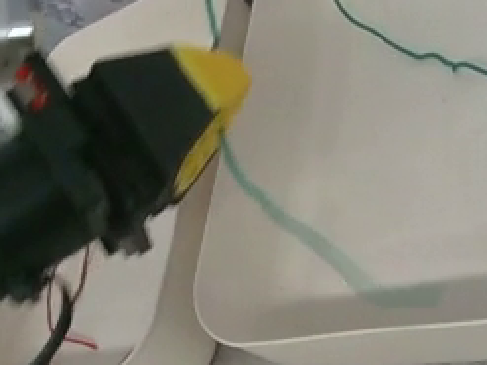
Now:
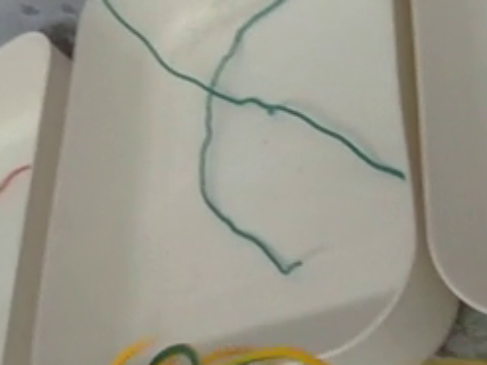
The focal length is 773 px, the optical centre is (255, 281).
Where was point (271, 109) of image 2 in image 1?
[454, 66]
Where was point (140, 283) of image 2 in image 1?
[298, 228]
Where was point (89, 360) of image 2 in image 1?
[244, 297]
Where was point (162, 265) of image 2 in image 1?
[322, 213]
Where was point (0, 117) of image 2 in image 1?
hidden
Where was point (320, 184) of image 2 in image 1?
out of view
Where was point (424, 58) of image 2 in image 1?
out of view
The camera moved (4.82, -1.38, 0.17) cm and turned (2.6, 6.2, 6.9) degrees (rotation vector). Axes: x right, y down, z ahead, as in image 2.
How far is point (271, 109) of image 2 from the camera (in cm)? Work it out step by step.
In image 1: (454, 66)
Lens distortion: small
Corrected for the turn = (454, 66) rotated by (-2.6, -6.2, -6.9) degrees = (341, 91)
Disparity in x = 341 − 271 = 70 px
Pixels from centre = 341 − 255 = 86 px
Depth = (focal length × move right − pixels from centre × move ahead) ÷ disparity = (773 × 4.82 − 86 × 0.17) ÷ 70 = (3725.86 − 14.62) ÷ 70 = 3711.24 ÷ 70 = 53.0 cm
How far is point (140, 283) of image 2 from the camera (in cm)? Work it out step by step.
In image 1: (298, 228)
Lens distortion: small
Corrected for the turn = (298, 228) rotated by (-2.6, -6.2, -6.9) degrees = (210, 263)
Disparity in x = 210 − 140 = 70 px
Pixels from centre = 210 − 255 = -45 px
Depth = (focal length × move right − pixels from centre × move ahead) ÷ disparity = (773 × 4.82 − (-45) × 0.17) ÷ 70 = (3725.86 − (-7.65)) ÷ 70 = 3733.51 ÷ 70 = 53.3 cm
